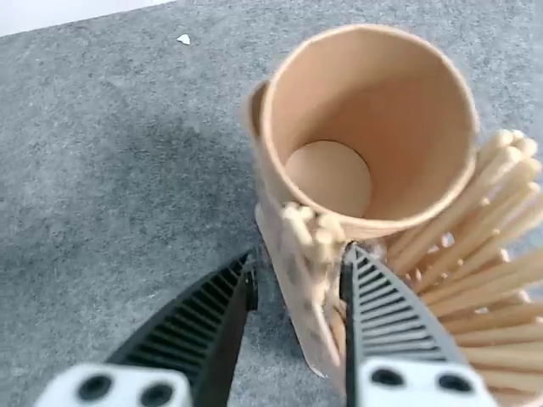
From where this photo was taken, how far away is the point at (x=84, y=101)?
29.7 cm

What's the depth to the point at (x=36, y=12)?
31.7 cm

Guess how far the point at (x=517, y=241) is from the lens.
27.4 cm

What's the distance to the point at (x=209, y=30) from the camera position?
31.1 cm

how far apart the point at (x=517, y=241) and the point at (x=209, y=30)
28.3 cm

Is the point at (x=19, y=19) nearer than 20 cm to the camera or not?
no

